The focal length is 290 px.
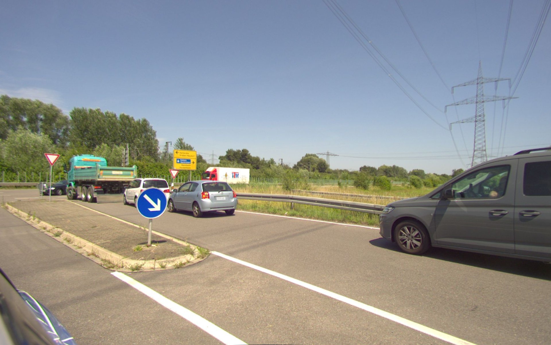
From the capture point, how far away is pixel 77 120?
72.4 metres

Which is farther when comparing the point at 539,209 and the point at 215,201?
the point at 215,201

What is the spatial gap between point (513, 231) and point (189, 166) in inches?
887

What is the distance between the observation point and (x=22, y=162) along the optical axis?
35.0 meters

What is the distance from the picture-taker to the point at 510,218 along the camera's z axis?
4251 millimetres

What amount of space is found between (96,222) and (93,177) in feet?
36.1

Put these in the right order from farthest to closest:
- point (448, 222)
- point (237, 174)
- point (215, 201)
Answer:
point (237, 174) > point (215, 201) > point (448, 222)

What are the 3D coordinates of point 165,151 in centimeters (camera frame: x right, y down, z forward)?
(-2150, -385, 5808)

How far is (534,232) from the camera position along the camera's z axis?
406 cm

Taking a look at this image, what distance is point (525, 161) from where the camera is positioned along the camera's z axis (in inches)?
166

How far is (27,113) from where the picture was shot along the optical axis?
209 ft

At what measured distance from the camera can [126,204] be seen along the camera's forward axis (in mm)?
17523

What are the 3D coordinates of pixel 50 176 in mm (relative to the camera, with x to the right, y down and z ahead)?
(-28513, 574, 36984)

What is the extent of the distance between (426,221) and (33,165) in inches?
1769

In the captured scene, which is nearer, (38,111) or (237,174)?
(237,174)

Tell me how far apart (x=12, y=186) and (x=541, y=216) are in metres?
43.3

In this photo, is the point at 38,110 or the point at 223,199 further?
the point at 38,110

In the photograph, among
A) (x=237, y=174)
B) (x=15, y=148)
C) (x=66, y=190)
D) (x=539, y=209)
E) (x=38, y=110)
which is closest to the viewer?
(x=539, y=209)

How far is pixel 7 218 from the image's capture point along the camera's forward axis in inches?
454

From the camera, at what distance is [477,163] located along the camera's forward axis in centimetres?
469

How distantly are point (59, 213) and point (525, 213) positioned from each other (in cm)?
1505

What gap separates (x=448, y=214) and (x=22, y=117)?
84.3 m

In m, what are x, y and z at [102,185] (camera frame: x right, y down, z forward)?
(-11.93, 0.98, 20.20)
